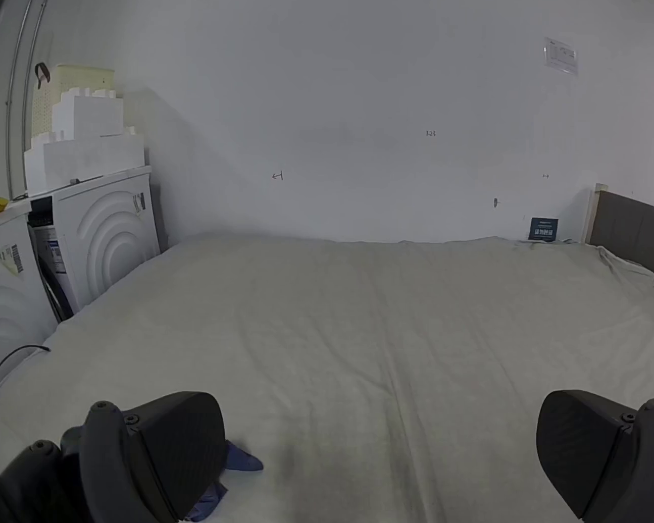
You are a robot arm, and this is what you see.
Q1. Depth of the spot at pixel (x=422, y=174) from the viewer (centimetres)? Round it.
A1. Roughly 114 cm

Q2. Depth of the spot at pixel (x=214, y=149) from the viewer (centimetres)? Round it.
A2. Roughly 119 cm

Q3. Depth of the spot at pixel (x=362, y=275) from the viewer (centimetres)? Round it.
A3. Roughly 86 cm

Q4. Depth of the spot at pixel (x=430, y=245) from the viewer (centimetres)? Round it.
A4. Roughly 110 cm

